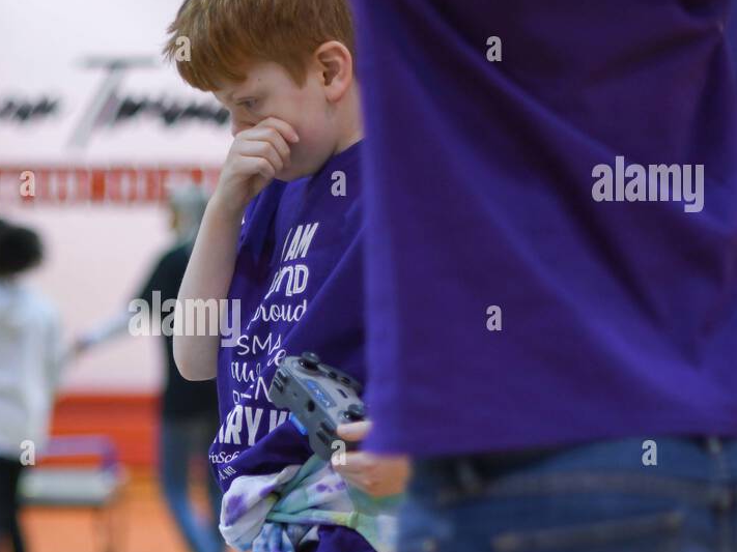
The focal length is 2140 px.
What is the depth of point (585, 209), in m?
1.628
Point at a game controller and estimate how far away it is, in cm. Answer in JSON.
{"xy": [317, 400], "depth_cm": 208.3}
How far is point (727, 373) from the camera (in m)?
1.647
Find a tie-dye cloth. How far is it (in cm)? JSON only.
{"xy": [295, 523], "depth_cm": 219.6}
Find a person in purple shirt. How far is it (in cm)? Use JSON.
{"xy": [259, 457], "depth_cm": 223.6}
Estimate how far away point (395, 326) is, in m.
1.611
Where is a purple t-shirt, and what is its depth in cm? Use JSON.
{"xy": [284, 324], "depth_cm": 223.2}
